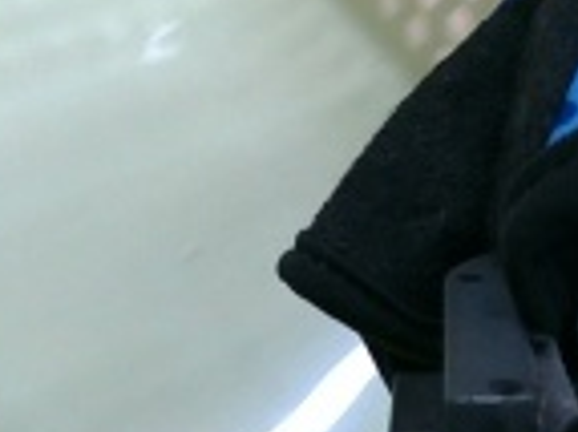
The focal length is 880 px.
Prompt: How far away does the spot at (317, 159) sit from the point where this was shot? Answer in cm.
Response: The image puts the spot at (317, 159) at a depth of 27.6 cm.

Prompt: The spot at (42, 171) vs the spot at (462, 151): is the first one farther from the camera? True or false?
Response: True.

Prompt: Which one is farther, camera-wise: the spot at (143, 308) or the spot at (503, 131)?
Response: Depth comparison of the spot at (143, 308) and the spot at (503, 131): the farther is the spot at (143, 308).

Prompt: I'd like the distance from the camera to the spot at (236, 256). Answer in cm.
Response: The z-distance from the camera to the spot at (236, 256) is 25.2 cm.

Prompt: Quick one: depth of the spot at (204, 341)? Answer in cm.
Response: In camera coordinates, the spot at (204, 341) has a depth of 23.5 cm.

